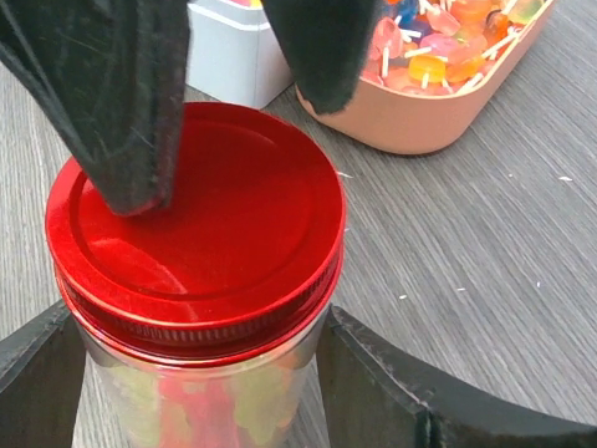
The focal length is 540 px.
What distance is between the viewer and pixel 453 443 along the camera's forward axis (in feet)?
0.223

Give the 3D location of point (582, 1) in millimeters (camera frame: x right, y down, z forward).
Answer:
(203, -160, 434)

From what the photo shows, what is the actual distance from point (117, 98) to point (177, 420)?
0.074 m

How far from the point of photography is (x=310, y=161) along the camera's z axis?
11.9 centimetres

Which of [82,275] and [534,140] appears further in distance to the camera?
[534,140]

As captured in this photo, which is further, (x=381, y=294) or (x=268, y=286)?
(x=381, y=294)

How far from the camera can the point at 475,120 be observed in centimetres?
33.4

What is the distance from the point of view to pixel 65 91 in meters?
0.089

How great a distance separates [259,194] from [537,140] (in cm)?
26.1

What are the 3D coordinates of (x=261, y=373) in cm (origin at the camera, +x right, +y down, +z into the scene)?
(-0.8, 3.1, 11.1)

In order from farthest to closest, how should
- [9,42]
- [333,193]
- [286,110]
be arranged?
[286,110] > [333,193] > [9,42]

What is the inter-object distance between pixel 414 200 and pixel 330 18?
0.144m

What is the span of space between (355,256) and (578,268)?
10.3 centimetres

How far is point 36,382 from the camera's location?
96 mm

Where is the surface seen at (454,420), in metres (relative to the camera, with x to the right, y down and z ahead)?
(0.020, 0.026, 0.073)

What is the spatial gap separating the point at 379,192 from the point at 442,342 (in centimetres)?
8.7

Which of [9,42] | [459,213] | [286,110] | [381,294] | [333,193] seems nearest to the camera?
[9,42]

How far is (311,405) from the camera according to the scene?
209mm

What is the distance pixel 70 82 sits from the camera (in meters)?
0.088

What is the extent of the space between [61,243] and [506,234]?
0.758 feet

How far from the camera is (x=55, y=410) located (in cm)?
10.8

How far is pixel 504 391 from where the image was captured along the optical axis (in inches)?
8.82

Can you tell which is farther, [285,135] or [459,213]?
[459,213]
